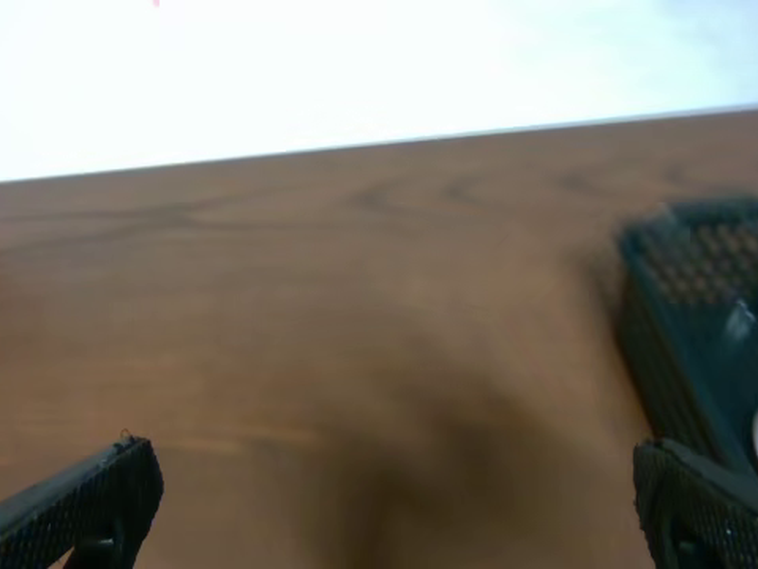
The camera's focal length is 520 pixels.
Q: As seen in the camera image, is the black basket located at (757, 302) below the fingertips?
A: no
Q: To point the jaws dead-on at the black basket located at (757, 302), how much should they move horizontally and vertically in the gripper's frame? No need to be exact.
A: right 250 millimeters, then down 91 millimeters
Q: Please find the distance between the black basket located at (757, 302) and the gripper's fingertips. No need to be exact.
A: approximately 357 millimeters
